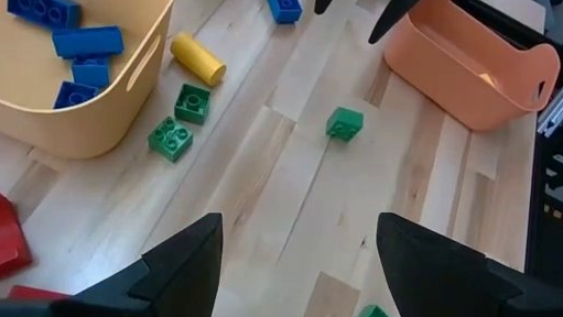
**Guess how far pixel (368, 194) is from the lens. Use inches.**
16.0 inches or so.

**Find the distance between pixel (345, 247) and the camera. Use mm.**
About 373 millimeters.

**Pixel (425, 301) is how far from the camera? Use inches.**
It's about 3.1 inches away.

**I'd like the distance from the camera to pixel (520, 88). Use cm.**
51.0 centimeters from the camera.

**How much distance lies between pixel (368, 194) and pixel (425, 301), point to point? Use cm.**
Looks like 33.6 centimeters.

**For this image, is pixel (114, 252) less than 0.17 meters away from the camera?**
no

